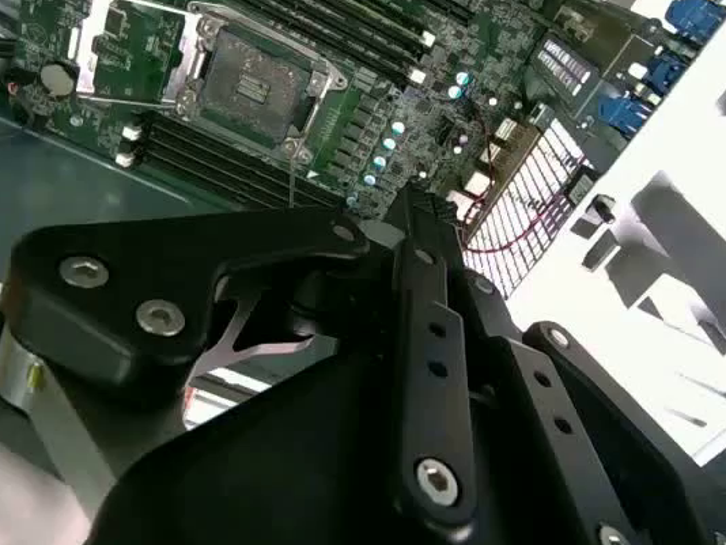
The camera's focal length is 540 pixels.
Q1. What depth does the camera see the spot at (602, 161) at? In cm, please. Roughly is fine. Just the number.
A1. 23

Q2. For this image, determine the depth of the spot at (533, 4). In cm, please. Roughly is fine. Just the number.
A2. 30

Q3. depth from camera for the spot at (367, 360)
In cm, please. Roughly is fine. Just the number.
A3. 9

